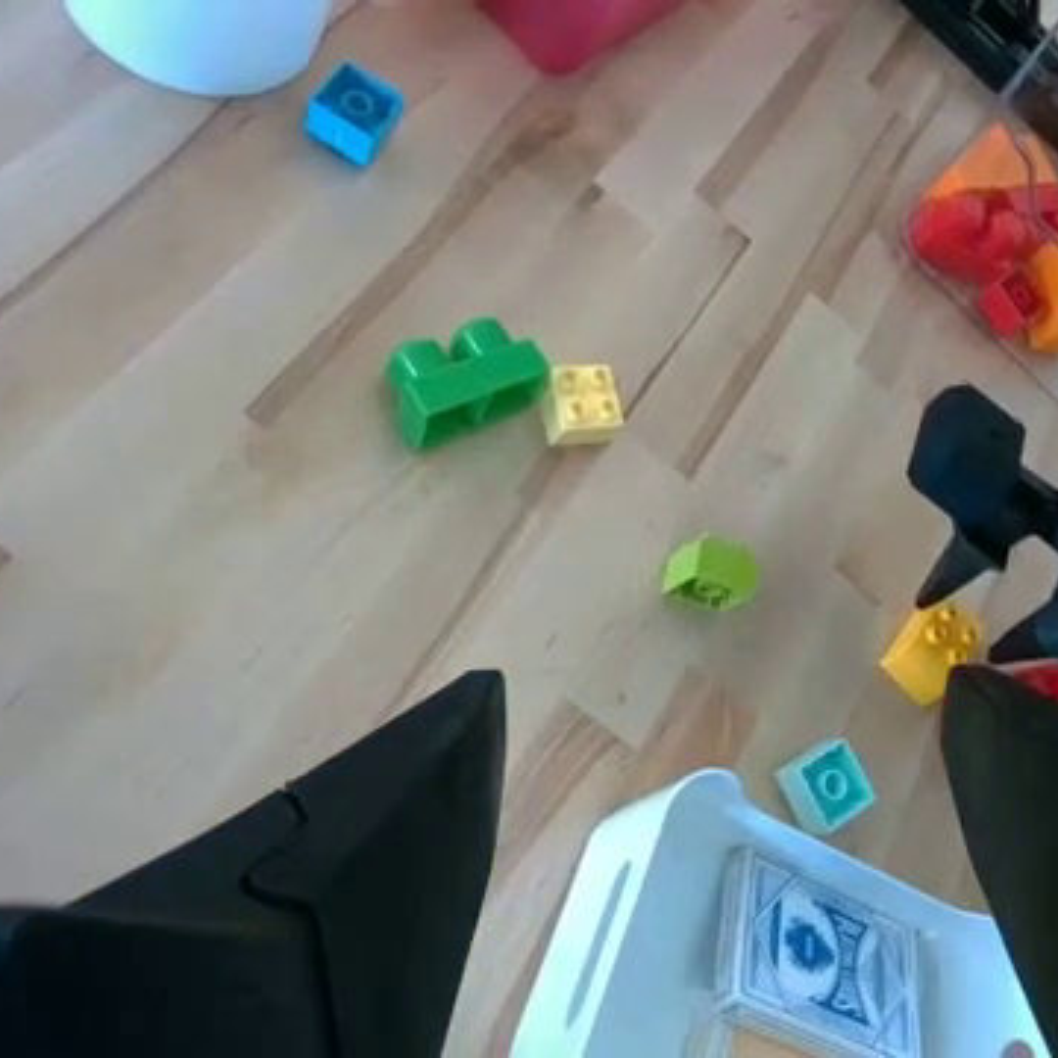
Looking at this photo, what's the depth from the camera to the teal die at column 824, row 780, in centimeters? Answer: Approximately 43.1 centimeters.
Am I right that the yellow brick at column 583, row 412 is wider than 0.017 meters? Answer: Yes.
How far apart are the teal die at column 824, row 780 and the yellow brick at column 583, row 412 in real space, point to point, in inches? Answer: Roughly 7.8 inches in a straight line.
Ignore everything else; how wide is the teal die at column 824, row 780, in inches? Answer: About 1.5 inches.
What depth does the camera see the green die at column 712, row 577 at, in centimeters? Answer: Maybe 42.6 centimeters.
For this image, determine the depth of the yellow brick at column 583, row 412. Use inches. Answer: I'd say 17.0 inches.
